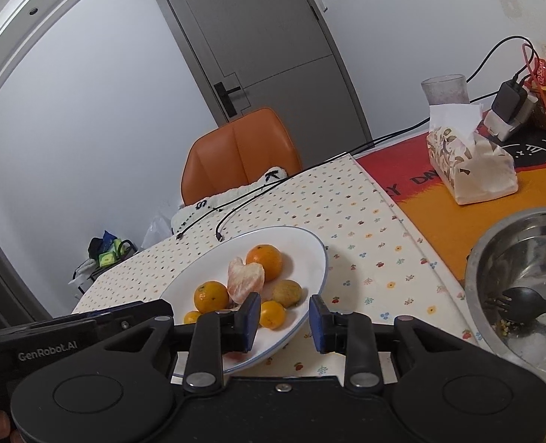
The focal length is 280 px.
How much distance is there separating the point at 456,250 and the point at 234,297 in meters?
0.223

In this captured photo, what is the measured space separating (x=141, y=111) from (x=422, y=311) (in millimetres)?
1892

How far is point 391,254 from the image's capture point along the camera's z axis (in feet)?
0.840

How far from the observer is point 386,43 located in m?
0.944

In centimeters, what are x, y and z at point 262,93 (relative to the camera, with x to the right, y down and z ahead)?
(-7.1, -79.3, 160.7)

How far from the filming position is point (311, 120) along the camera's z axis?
1.695 metres

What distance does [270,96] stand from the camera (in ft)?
5.315

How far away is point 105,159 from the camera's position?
169.3cm

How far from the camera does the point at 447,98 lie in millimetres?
323

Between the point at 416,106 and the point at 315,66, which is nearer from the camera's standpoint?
the point at 416,106

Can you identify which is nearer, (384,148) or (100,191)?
(384,148)

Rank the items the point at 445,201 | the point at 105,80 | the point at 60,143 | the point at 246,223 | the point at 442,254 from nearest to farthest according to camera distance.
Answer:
1. the point at 442,254
2. the point at 445,201
3. the point at 246,223
4. the point at 105,80
5. the point at 60,143

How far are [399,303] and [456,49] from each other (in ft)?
2.668

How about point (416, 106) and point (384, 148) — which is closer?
point (384, 148)

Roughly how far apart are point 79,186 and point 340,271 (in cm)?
215.9

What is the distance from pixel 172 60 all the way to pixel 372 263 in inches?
69.95

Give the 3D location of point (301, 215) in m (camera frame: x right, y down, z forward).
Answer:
(0.044, -0.009, 0.422)

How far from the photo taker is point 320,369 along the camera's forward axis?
0.187 meters

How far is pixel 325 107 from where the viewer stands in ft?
5.451

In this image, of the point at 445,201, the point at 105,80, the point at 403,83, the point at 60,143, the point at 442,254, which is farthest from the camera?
the point at 60,143

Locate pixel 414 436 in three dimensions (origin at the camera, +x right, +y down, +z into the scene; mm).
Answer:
(26, 39, 35)

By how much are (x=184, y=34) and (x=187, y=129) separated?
0.648 m

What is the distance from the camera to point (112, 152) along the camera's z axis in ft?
5.507
